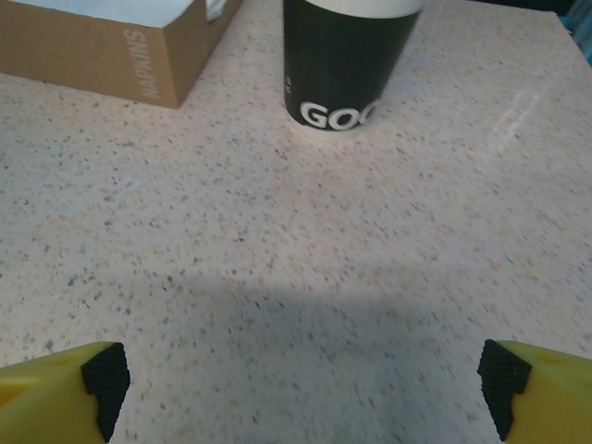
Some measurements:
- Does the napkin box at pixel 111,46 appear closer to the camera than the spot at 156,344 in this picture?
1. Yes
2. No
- 2
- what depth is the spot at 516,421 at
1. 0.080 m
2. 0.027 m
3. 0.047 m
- 1
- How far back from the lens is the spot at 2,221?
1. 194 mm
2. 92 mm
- 1
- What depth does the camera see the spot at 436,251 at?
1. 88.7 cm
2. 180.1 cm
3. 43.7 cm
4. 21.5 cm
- 4
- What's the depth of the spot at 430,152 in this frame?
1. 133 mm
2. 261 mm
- 2
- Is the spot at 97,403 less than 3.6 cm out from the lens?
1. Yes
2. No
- 2
